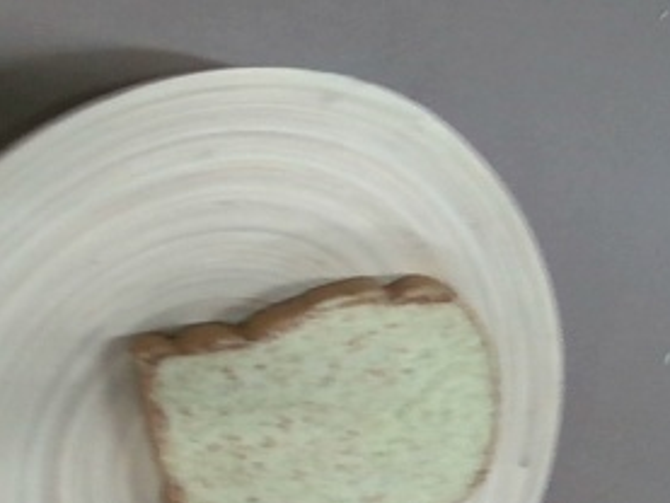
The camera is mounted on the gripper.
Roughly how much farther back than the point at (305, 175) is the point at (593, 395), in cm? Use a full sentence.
The extra depth of the point at (593, 395) over the point at (305, 175) is 15.8 centimeters.
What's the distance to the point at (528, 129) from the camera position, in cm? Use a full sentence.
The camera sees the point at (528, 129) at a depth of 43.7 centimeters.
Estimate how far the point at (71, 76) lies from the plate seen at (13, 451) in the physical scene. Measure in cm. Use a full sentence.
The segment joining the plate seen at (13, 451) and the point at (71, 76) has a length of 13.2 centimeters.
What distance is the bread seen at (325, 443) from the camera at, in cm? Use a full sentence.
The bread seen at (325, 443) lies at roughly 36.4 centimeters from the camera.
